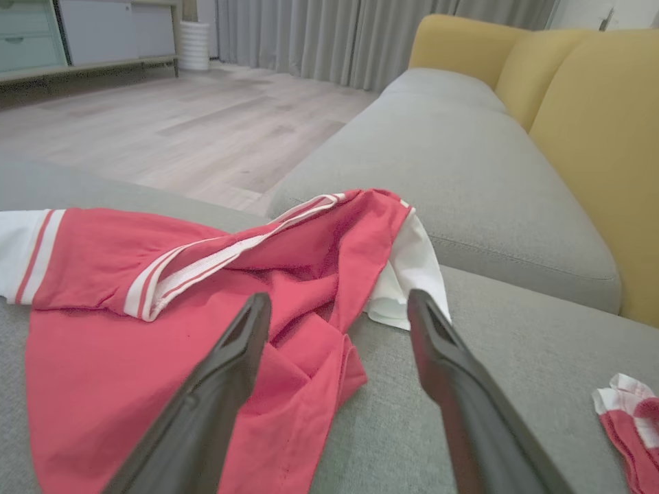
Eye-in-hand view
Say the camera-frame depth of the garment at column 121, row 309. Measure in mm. 219
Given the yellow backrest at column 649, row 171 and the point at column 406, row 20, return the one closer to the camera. yellow backrest at column 649, row 171
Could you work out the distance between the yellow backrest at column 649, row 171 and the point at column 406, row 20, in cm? 317.4
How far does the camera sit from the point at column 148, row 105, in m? 2.027
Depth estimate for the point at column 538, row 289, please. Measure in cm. 45.8
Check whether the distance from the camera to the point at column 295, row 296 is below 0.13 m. No.
